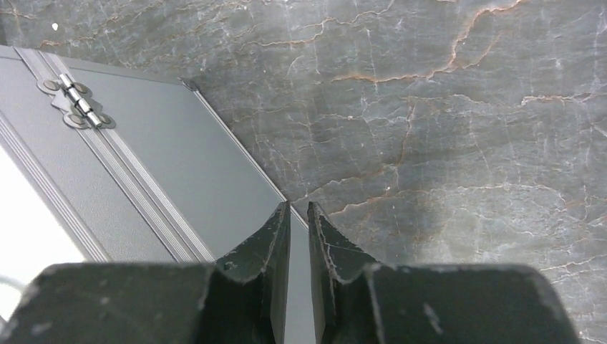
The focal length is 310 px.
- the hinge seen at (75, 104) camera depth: 14.7 centimeters
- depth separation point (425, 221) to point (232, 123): 3.5 centimeters
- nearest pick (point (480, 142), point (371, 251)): point (480, 142)
